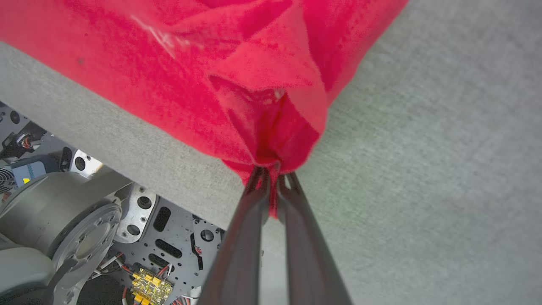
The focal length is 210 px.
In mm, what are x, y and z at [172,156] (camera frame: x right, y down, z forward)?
(-60, 5, 127)

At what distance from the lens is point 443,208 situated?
0.106 metres

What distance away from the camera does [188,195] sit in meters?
0.137

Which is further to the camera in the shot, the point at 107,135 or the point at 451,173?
the point at 107,135

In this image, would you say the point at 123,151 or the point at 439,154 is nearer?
the point at 439,154

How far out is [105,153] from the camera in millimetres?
136

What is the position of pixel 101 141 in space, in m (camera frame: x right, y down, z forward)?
(-0.110, -0.004, 0.133)

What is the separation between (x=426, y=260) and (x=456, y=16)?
0.125m

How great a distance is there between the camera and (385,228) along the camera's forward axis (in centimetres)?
11.4

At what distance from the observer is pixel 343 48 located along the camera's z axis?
8.4cm

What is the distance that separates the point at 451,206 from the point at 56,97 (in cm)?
23.7

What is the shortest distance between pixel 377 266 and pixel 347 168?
0.224 feet

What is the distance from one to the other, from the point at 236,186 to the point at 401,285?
0.393ft

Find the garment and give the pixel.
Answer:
(236, 84)

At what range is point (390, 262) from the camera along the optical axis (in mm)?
120

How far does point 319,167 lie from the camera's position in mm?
108

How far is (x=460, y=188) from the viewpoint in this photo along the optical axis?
101mm
